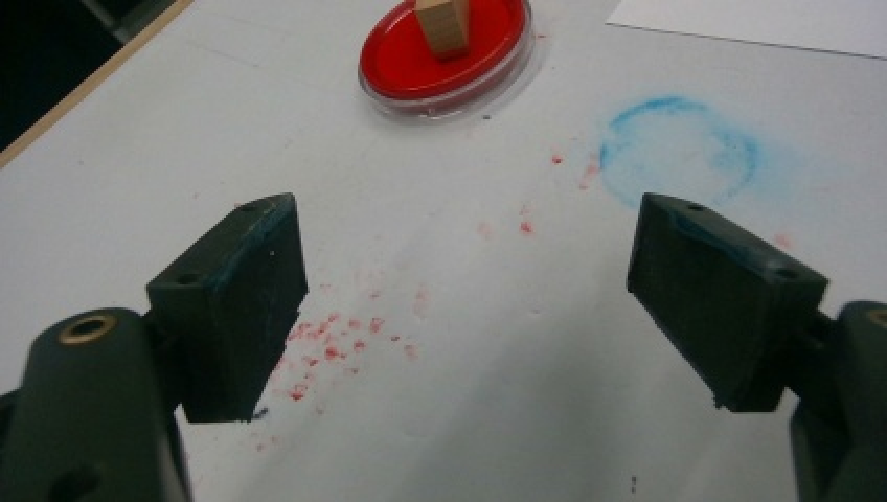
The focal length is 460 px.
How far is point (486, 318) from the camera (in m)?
0.14
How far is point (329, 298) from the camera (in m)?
0.16
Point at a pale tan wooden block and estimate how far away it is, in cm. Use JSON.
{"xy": [448, 40], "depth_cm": 18.1}
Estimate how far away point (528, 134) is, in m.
0.17
